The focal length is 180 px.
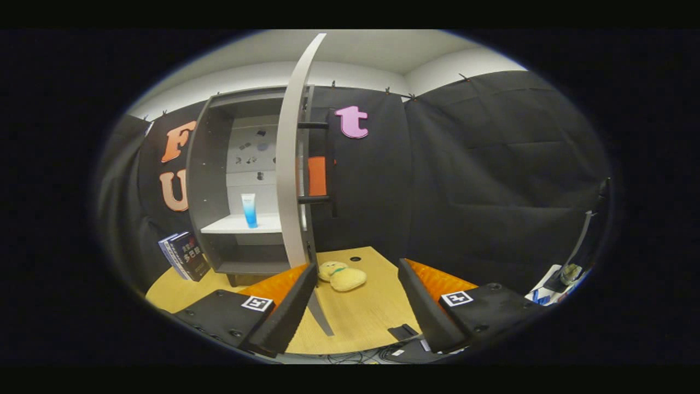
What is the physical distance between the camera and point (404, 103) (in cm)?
115.7

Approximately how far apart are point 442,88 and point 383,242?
4.353 feet

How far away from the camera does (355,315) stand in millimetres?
469

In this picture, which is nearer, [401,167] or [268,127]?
[268,127]

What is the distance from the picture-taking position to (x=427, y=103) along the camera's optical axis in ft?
3.423

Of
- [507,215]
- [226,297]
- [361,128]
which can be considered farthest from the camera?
[361,128]

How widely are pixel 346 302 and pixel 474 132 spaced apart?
3.902 feet

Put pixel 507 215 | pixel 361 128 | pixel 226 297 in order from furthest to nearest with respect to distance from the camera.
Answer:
pixel 361 128 → pixel 507 215 → pixel 226 297

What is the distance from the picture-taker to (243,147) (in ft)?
2.408

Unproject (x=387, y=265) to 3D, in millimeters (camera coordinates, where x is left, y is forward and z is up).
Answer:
(-171, 856, -360)

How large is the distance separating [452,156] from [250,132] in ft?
3.851

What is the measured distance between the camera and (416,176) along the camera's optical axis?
46.62 inches

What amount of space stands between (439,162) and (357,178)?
553 millimetres

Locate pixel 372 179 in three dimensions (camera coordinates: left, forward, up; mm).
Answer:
(-114, 1110, 180)

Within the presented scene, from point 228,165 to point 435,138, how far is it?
1245mm

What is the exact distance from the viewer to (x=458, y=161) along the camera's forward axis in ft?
3.110

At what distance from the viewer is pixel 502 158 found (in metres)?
0.708

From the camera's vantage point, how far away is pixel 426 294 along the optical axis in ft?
0.296

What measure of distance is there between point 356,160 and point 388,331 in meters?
1.004

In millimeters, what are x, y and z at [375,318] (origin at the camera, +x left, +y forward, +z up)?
(-67, 451, -410)

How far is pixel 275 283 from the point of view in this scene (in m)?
0.105

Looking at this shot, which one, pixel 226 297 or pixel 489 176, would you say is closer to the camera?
pixel 226 297

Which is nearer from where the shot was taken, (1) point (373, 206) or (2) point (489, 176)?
(2) point (489, 176)
